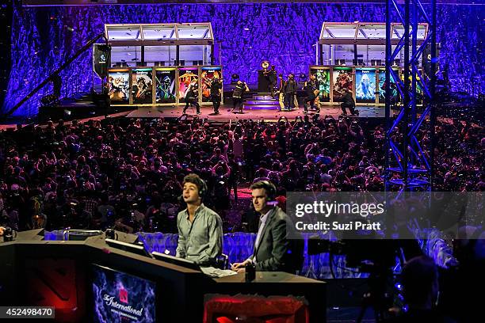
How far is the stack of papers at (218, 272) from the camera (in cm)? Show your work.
Opposite edges: (199, 267), (237, 273)
Physical size ≈ 31.3 cm
Size in pixels = sqrt((237 - 199)^2 + (273 - 267)^2) = 38 px
Focal length ≈ 710 px
Depth = focal length * physical size / size in pixels = 710 * 31.3 / 38 = 584.8 cm
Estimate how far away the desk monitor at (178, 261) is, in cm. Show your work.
Opposite edges: (151, 254), (199, 267)
Physical size ≈ 40.4 cm
Size in pixels = sqrt((199 - 151)^2 + (267 - 254)^2) = 50 px
Depth = focal length * physical size / size in pixels = 710 * 40.4 / 50 = 573.7 cm
